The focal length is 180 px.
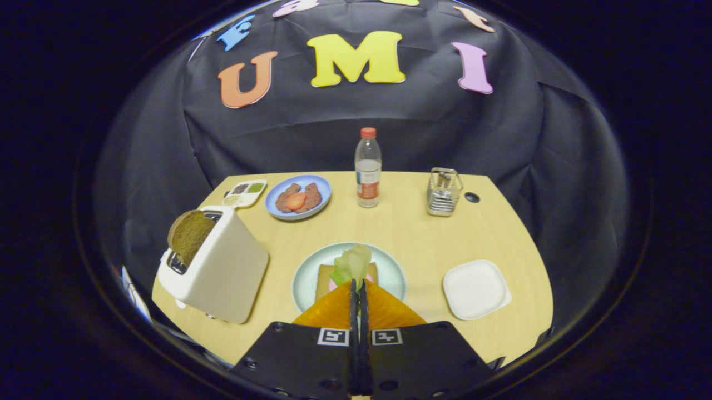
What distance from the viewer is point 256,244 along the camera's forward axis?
30.5 centimetres

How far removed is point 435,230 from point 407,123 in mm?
487

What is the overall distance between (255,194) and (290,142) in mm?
320

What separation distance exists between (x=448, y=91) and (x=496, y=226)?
0.585 m

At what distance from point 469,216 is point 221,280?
0.576m

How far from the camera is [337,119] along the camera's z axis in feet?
2.070

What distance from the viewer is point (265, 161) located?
737 mm

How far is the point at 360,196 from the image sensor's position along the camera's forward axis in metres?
0.467

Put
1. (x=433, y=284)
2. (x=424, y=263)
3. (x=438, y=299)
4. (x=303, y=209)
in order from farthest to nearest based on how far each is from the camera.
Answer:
(x=303, y=209) > (x=424, y=263) > (x=433, y=284) > (x=438, y=299)

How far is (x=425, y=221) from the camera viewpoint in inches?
17.14

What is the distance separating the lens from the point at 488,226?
1.286ft

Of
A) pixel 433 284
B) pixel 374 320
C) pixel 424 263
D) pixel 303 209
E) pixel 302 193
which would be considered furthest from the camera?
pixel 302 193

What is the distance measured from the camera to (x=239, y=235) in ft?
0.825

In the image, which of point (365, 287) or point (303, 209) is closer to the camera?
point (365, 287)

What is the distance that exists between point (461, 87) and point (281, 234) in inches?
33.92

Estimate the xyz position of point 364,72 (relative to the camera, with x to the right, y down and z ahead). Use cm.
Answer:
(1.2, -56.0, 48.9)

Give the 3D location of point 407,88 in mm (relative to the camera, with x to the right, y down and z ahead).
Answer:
(173, -496, 522)

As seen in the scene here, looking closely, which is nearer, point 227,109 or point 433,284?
point 433,284

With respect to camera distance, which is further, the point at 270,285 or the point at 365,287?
the point at 270,285

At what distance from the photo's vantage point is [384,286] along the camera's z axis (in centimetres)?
29.2

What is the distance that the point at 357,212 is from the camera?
479 millimetres

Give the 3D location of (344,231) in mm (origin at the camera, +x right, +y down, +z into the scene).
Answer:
(-40, 77, 424)

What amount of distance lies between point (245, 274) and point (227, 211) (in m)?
0.132
